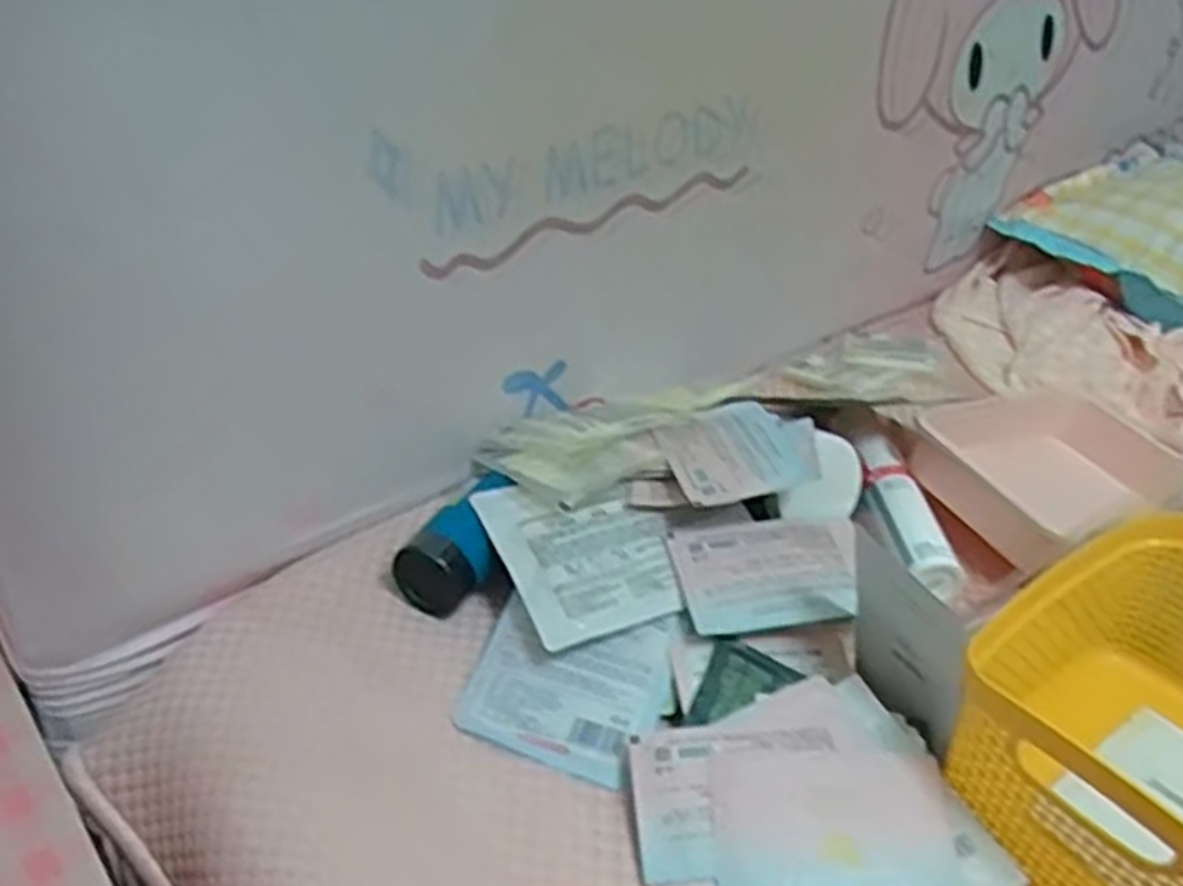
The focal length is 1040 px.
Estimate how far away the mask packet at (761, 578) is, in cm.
61.8
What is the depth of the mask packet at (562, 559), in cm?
62.1
